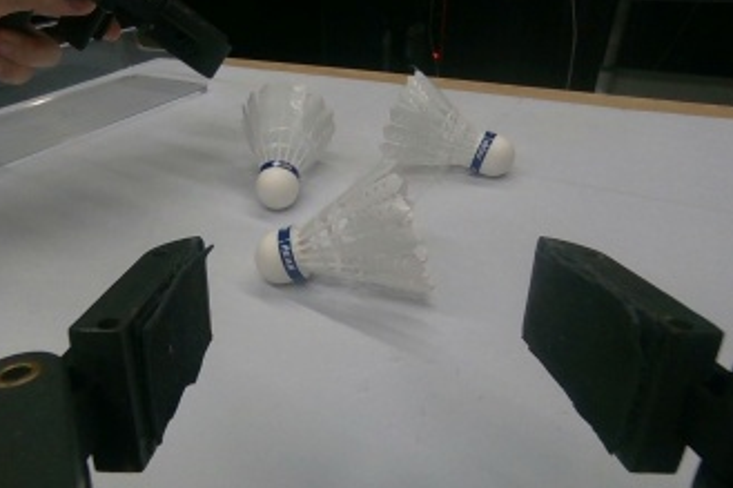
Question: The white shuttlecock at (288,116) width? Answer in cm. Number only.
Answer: 4.9

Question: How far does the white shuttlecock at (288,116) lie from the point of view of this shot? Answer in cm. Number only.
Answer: 30.6

